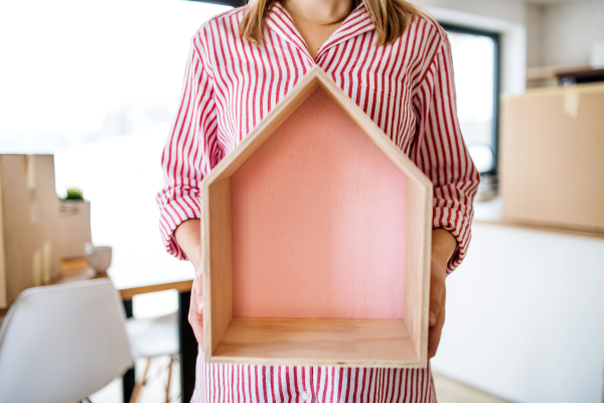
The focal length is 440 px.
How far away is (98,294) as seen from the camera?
1.33 metres

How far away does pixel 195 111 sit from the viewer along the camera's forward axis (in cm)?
69

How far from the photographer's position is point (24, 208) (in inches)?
53.5

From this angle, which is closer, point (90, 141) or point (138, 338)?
point (138, 338)

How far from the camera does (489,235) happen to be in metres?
2.00

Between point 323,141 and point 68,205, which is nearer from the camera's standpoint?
point 323,141

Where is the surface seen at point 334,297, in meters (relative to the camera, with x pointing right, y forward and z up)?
(0.04, 0.60, -0.13)

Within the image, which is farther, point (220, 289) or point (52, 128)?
point (52, 128)

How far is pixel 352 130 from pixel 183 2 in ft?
7.62

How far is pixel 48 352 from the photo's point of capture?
4.08 ft

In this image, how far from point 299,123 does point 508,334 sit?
70.8 inches

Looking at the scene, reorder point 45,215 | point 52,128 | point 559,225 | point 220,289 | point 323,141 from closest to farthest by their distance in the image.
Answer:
point 220,289 → point 323,141 → point 45,215 → point 559,225 → point 52,128

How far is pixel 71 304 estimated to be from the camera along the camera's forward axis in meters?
1.27

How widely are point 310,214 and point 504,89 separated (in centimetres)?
391

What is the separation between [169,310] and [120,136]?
123 centimetres

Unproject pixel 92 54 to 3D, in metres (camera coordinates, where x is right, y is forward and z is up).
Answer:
(-1.10, 2.30, 0.77)

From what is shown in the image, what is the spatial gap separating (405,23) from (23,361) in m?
1.29

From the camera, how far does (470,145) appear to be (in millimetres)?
3736

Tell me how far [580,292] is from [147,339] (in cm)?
172

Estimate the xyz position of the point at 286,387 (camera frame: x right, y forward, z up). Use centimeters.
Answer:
(-2, 61, -26)

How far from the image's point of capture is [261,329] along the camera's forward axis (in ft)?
1.80

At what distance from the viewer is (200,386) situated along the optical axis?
69cm

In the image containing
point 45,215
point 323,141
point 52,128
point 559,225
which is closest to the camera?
point 323,141
